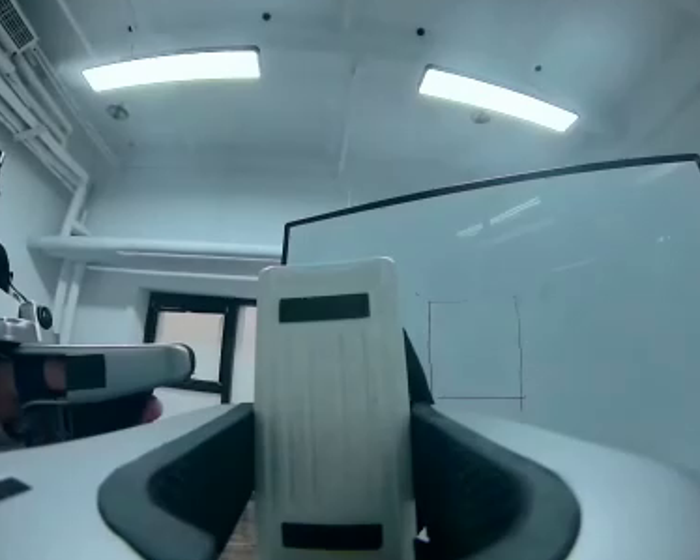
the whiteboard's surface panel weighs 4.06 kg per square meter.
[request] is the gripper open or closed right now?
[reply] it's hard to tell from this view, since the pale block in the middle hides the space between the dark parts on either side.
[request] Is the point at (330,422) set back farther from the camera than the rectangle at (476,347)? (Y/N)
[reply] N.
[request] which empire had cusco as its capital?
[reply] the inca empire
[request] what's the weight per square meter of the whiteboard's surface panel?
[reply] 4.06 kg per square meter
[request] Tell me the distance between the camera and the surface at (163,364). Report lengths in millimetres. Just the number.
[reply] 144
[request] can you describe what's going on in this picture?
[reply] it's a bluish wide-angle view of a room with two bright lights on the ceiling and pipes along the wall. a big whiteboard with a few thin lines drawn on it fills the right side, and a pale block with dark strips stands up in front of the camera. on the left there's a light-colored device, with a dark-framed window or door behind it.
